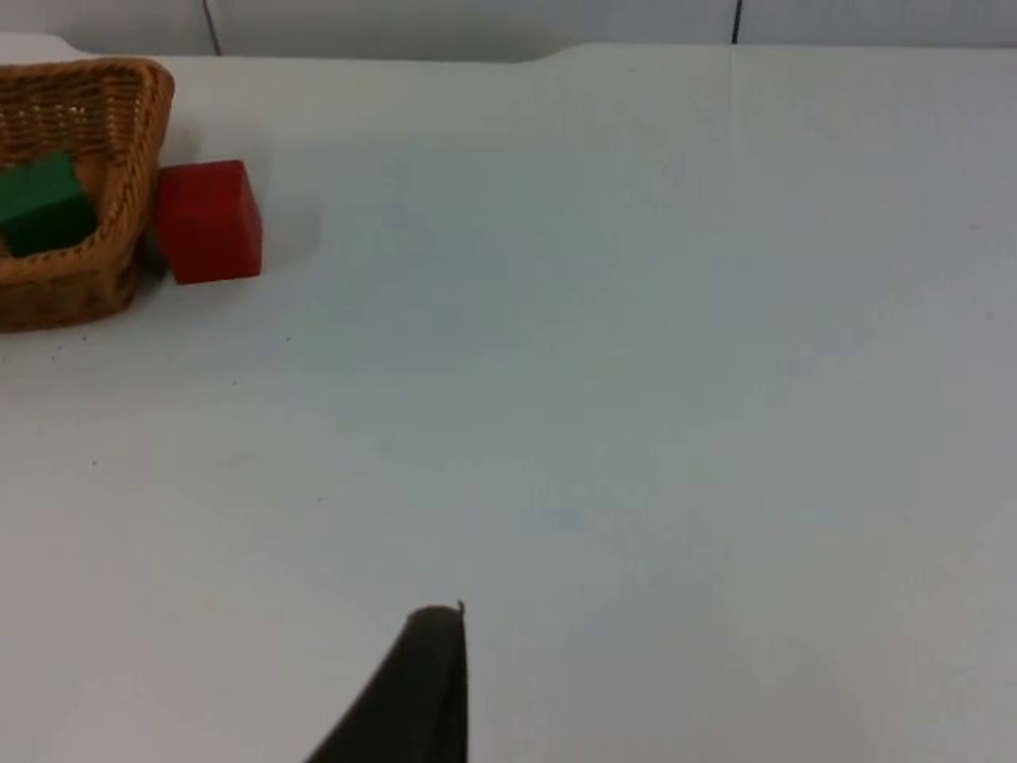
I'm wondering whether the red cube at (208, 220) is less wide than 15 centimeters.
Yes
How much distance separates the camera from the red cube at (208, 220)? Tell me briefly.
The camera sees the red cube at (208, 220) at a depth of 54.1 centimeters.
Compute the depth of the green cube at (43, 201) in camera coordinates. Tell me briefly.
The distance from the camera to the green cube at (43, 201) is 52.5 centimeters.
